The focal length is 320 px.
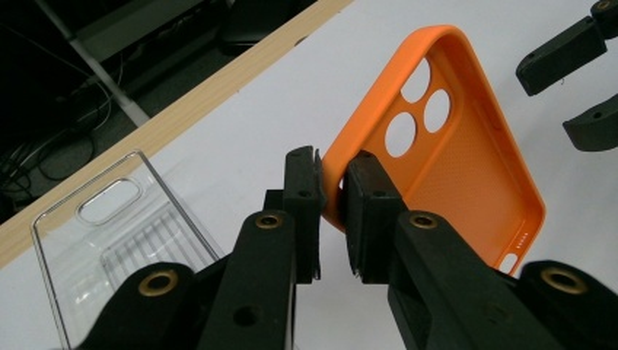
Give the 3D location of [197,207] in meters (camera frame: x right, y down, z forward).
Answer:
(-0.111, 0.032, 0.315)

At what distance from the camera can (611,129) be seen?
5.38 inches

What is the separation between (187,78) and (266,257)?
1746 mm

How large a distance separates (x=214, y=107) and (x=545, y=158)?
38.2 cm

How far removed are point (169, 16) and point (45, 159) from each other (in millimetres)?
877

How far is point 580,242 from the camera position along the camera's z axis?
8.95 inches

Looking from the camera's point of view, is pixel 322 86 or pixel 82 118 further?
pixel 82 118

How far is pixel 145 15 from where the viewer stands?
141.1 centimetres

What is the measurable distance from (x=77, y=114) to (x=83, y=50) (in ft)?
1.414

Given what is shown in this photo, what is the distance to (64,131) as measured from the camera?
4.900ft

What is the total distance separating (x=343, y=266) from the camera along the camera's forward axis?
0.252m

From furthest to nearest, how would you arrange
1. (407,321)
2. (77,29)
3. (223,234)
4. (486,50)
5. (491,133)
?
(77,29), (486,50), (223,234), (491,133), (407,321)

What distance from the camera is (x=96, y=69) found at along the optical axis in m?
1.365

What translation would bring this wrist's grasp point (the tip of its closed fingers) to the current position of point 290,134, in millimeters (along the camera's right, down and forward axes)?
(-29, -52, 235)

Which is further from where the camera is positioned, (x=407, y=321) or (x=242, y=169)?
(x=242, y=169)

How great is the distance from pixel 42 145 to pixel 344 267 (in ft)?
6.007

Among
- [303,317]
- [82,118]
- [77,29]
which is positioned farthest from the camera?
[82,118]

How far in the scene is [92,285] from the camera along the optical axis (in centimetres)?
28.6

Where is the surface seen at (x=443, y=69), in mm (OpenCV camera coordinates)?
(44, -34, 102)

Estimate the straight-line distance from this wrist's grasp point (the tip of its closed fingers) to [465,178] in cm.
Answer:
6.2

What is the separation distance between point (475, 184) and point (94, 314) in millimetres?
311

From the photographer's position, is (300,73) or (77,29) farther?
(77,29)

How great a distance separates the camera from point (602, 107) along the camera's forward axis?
0.139 metres

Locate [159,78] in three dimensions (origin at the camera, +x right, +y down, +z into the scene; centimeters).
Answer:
(-78.9, -51.5, 166.5)

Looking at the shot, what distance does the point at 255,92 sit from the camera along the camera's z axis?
40.3 centimetres

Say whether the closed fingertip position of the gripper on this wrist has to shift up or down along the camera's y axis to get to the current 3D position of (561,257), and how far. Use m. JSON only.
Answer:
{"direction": "down", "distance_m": 0.051}

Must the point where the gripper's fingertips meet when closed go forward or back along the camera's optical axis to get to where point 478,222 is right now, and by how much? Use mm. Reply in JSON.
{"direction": "forward", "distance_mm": 45}
